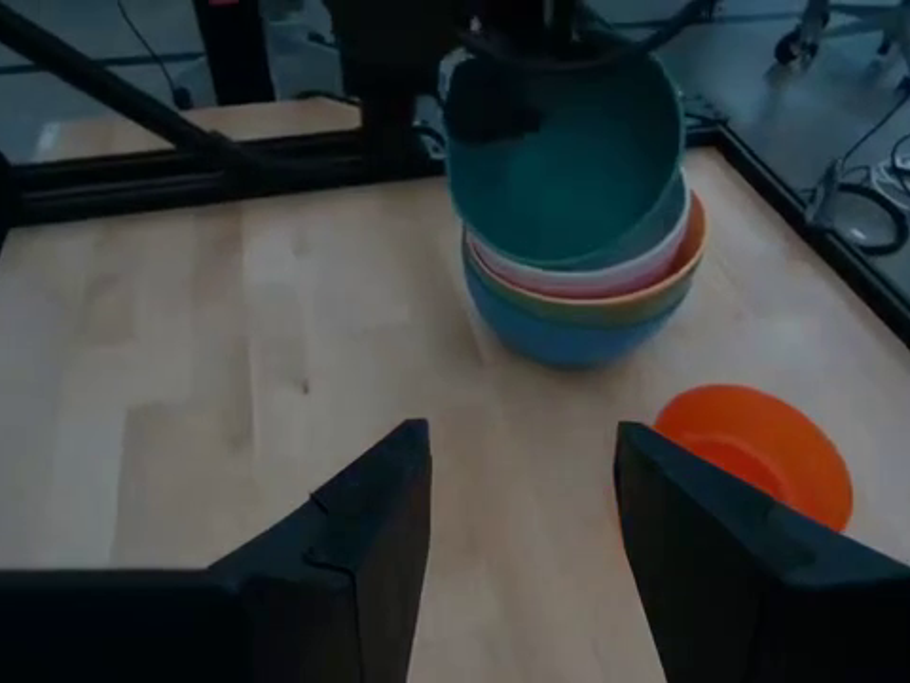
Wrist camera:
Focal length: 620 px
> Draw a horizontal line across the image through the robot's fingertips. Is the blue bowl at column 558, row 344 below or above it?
above
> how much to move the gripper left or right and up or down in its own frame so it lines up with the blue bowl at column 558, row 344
right by 5.8 cm; down by 9.2 cm
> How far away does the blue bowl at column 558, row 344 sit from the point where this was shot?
approximately 41.9 cm
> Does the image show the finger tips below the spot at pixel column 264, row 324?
yes
